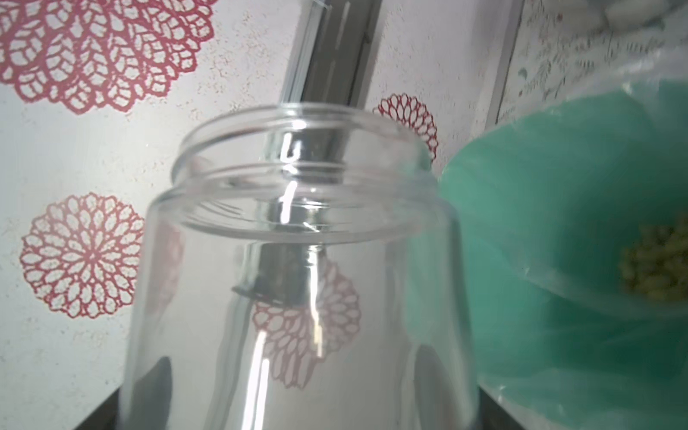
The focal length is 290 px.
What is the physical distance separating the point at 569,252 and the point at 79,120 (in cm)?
63.6

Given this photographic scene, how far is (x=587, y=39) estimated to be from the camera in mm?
516

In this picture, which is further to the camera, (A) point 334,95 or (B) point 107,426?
(A) point 334,95

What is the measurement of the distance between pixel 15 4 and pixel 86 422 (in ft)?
1.763

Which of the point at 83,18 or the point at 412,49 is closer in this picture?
the point at 83,18

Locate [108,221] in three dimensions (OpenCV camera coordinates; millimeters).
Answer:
(-351, 9, 386)

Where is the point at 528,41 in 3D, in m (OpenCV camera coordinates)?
(0.357, -0.323, 0.616)

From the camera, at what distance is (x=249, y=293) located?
71 millimetres

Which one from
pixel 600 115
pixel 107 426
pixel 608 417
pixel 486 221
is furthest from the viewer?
pixel 486 221

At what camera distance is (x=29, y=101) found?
32.7 cm

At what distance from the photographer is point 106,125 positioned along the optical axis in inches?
14.68

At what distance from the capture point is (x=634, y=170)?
11.70 inches

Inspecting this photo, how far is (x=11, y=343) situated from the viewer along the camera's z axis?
349mm

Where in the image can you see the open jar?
(305, 262)

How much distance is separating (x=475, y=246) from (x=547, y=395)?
0.126 meters

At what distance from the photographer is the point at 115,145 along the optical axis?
0.381 meters

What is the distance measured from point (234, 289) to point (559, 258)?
1.251 feet

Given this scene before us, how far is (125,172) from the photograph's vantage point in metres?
0.390
